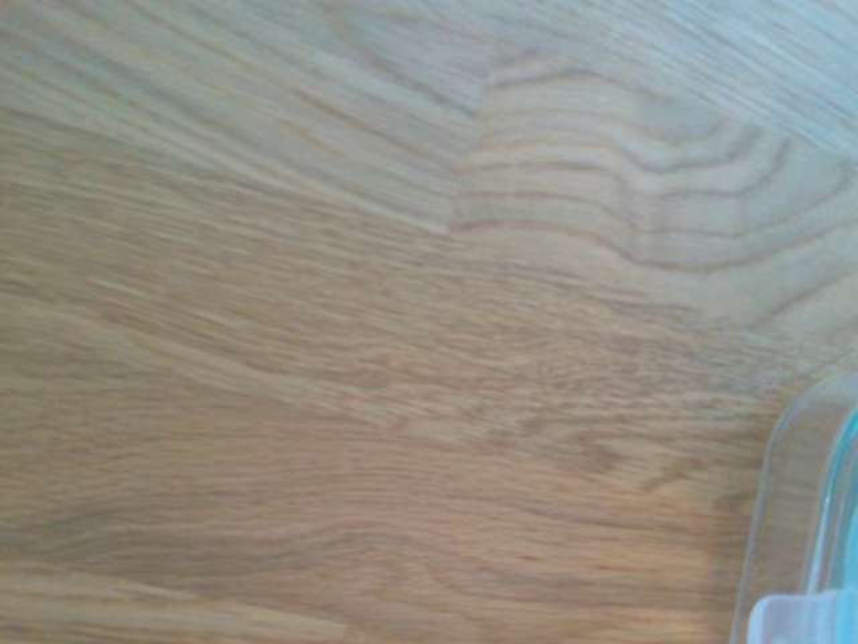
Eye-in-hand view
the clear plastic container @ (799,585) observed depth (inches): 8.6
